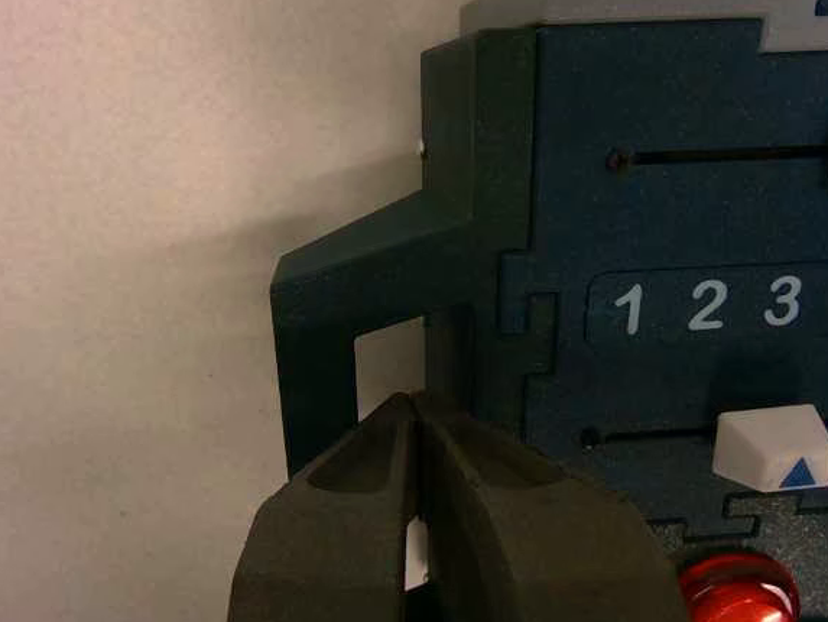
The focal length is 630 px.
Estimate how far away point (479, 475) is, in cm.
9.4
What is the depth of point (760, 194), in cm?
10.2
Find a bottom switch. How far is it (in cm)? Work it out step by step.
Location: (776, 453)
Edge pixels: (770, 408), (778, 491)
Apparent span = √((778 − 770)² + (491 − 408)²) = 83 px
Actual span ≈ 1.5 cm
Depth = focal length × actual span ÷ apparent span = 630 × 1.5 ÷ 83 = 11.4 cm
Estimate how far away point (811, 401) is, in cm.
11.6
